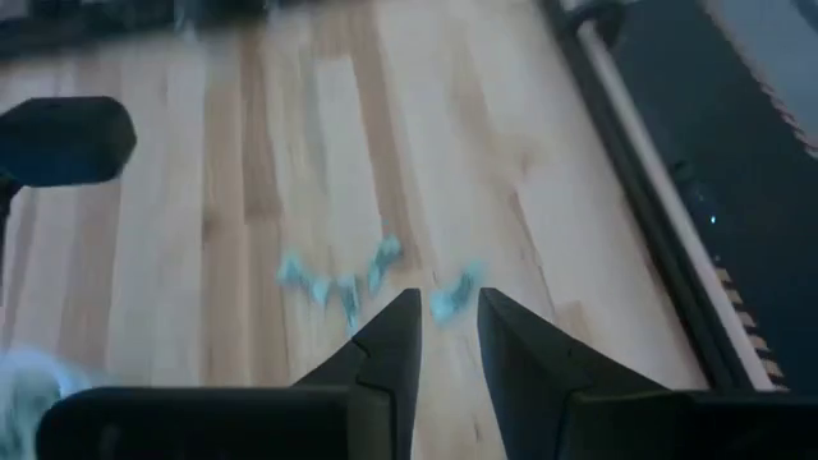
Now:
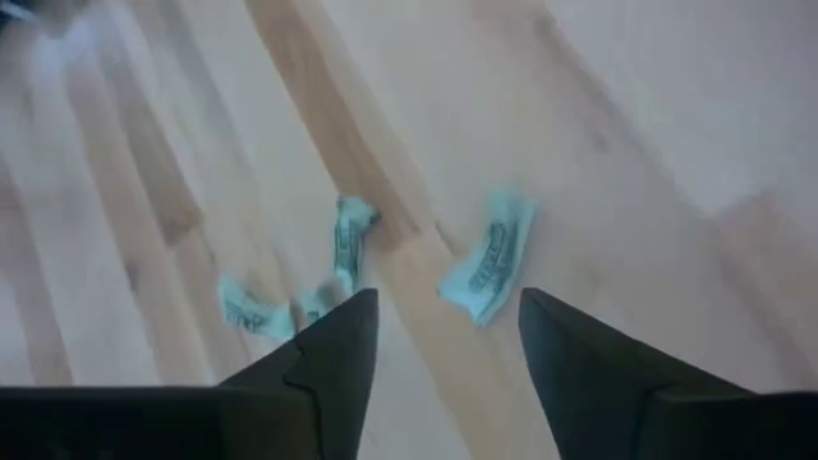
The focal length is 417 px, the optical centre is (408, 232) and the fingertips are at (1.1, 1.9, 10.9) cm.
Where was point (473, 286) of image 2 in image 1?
[445, 303]
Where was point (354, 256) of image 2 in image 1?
[383, 268]
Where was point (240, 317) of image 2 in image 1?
[295, 279]
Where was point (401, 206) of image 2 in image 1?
[415, 247]
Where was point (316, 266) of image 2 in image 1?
[354, 264]
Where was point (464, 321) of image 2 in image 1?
[432, 321]
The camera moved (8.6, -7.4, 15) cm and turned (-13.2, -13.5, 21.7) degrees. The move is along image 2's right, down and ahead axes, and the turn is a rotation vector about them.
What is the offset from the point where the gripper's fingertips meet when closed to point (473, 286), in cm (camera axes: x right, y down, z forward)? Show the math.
In image 1: (445, 303)
Lens distortion: small
Without the rotation = (445, 303) rotated by (13.2, 13.5, -21.7) degrees = (552, 171)
Parallax in y = 171 − 286 = -115 px
Pixels from centre = 171 − 232 = -61 px
Depth = (focal length × move down − pixels from centre × move ahead) ÷ parallax = (417 × (-7.4) − (-61) × 15) ÷ (-115) = (-3085.8 − (-915)) ÷ (-115) = -2170.8 ÷ (-115) = 18.9 cm
Right of the camera = (x − centre x) × depth ÷ focal length = (473 − 408) × 18.9 ÷ 417 = 2.9 cm
Down from the camera = (y − centre y) × depth ÷ focal length = (286 − 232) × 18.9 ÷ 417 = 2.4 cm
Offset = (right, down, depth) − fingertips = (2.9, 2.4, 18.9) − (1.1, 1.9, 10.9) = (1.8, 0.5, 8.0) cm
Would the fingertips close on that exact spot? no
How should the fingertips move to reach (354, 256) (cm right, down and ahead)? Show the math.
In image 1: (383, 268)
Lens distortion: small
Without the rotation = (383, 268) rotated by (13.2, 13.5, -21.7) degrees = (477, 161)
Parallax in x = 477 − 354 = 123 px
Pixels from centre = 477 − 408 = 69 px
Depth = (focal length × move right − pixels from centre × move ahead) ÷ parallax = (417 × 8.6 − 69 × 15) ÷ 123 = (3586.2 − 1035) ÷ 123 = 2551.2 ÷ 123 = 20.7 cm
Right of the camera = (x − centre x) × depth ÷ focal length = (354 − 408) × 20.7 ÷ 417 = -2.7 cm
Down from the camera = (y − centre y) × depth ÷ focal length = (256 − 232) × 20.7 ÷ 417 = 1.2 cm
Offset = (right, down, depth) − fingertips = (-2.7, 1.2, 20.7) − (1.1, 1.9, 10.9) = (-3.8, -0.7, 9.8) cm
Would the fingertips close on that exact spot? no
